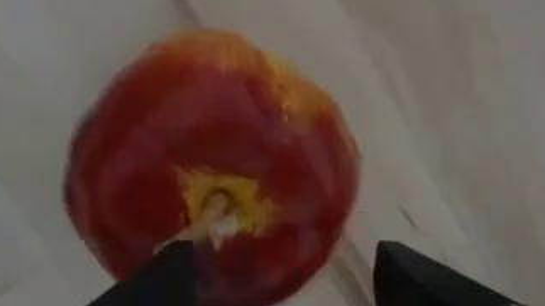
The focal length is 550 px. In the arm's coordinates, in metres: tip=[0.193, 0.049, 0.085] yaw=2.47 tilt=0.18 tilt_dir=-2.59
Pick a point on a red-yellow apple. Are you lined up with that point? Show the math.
Red-yellow apple: at (210, 166)
Going straight down, the gripper lands at: (280, 232)
Offset right in the picture ≈ -0.016 m
Offset up in the picture ≈ 0.017 m
Picture right, in the arm's axes = (cos(yaw), sin(yaw)) = (cos(2.47), sin(2.47)) = (-0.783, 0.622)
Picture up, in the arm's axes = (-sin(yaw), cos(yaw)) = (-0.622, -0.783)
Move = offset right × picture right + offset up × picture up = -0.016 × (-0.783, 0.622) + 0.017 × (-0.622, -0.783) = (0.002, -0.023) m
Target = tip + move = (0.193, 0.049) + (0.002, -0.023) = (0.195, 0.026) m
Length of the move = √(0.002² + (-0.023)²) = 0.023 m
Lined up (within 0.02 m)? 0.023 ≥ 0.02, so no
